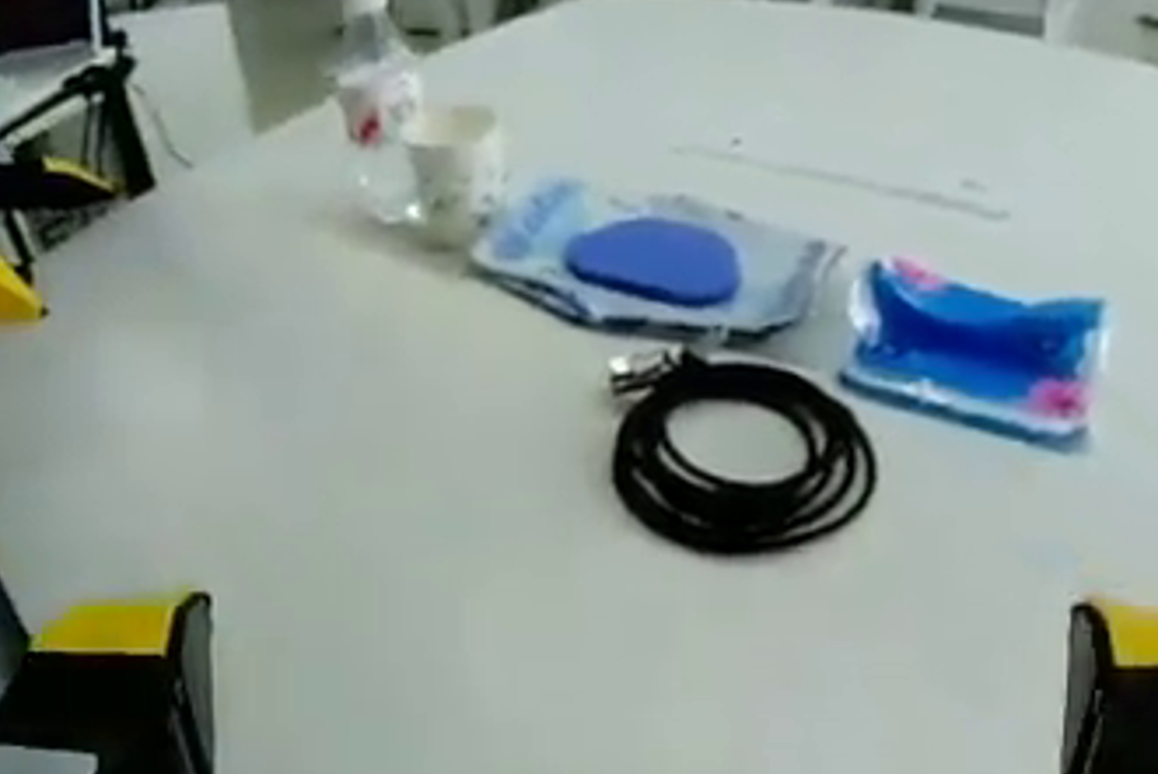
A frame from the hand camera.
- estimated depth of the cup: 467mm
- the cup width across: 57mm
